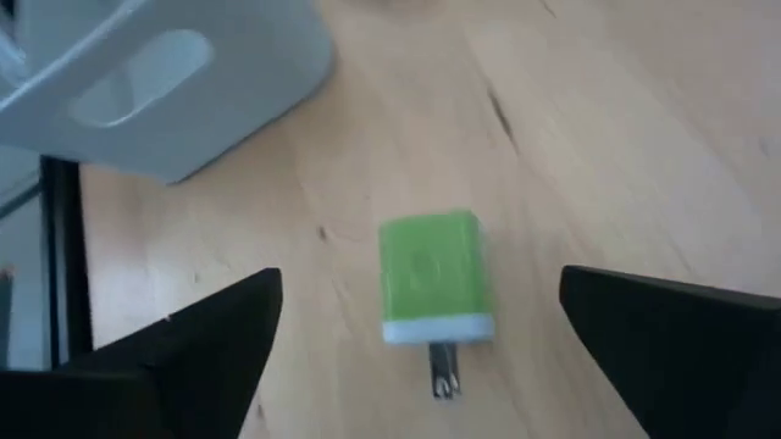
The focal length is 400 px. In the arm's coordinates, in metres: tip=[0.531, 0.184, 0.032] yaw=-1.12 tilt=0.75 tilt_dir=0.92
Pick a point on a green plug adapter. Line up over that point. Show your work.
Green plug adapter: at (435, 283)
Where the gripper would land: (433, 287)
Error right in the image ≈ 0.000 m
Error up in the image ≈ 0.001 m
Image right, in the arm's axes = (cos(yaw), sin(yaw)) = (cos(-1.12), sin(-1.12)) = (0.436, -0.900)
Image up, in the arm's axes = (-sin(yaw), cos(yaw)) = (0.900, 0.436)
Move = error right · image right + error up · image up = 0.000 · (0.436, -0.900) + 0.001 · (0.900, 0.436) = (0.001, 0.000) m
Target = tip + move = (0.531, 0.184) + (0.001, 0.000) = (0.532, 0.184) m
Distance to move = √(0.001² + 0.000²) = 0.001 m
Already lined up (within 0.02 m)? 0.001 < 0.02, so yes
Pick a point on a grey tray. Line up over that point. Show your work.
Grey tray: at (134, 73)
Where the gripper would land: (433, 287)
Error right in the image ≈ -0.194 m
Error up in the image ≈ 0.142 m
Image right, in the arm's axes = (cos(yaw), sin(yaw)) = (cos(-1.12), sin(-1.12)) = (0.436, -0.900)
Image up, in the arm's axes = (-sin(yaw), cos(yaw)) = (0.900, 0.436)
Move = error right · image right + error up · image up = -0.194 · (0.436, -0.900) + 0.142 · (0.900, 0.436) = (0.043, 0.237) m
Target = tip + move = (0.531, 0.184) + (0.043, 0.237) = (0.574, 0.421) m
Distance to move = √(0.043² + 0.237²) = 0.241 m
Already lined up (within 0.02 m)? 0.241 ≥ 0.02, so no
